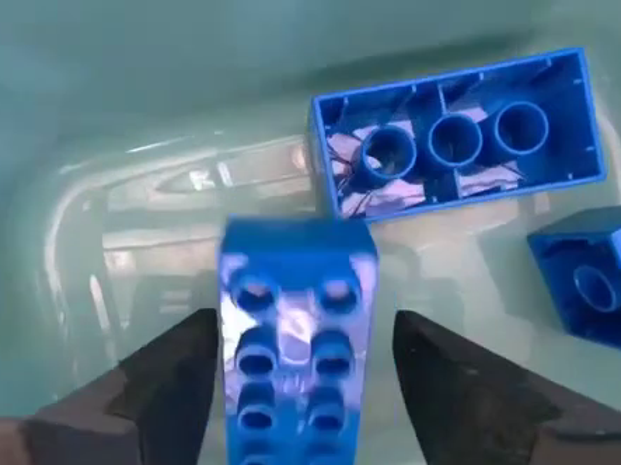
<question>How far up or down in the gripper frame must the TCP shift to be aligned with the oblong blue block at pixel <295, 408>?</question>
<answer>That's 0.6 cm down, gripper frame.</answer>
<question>Need the left-right offset of the oblong blue block at pixel <295, 408> wrt the fingertips.</question>
<answer>Something like 0.4 cm to the left.</answer>
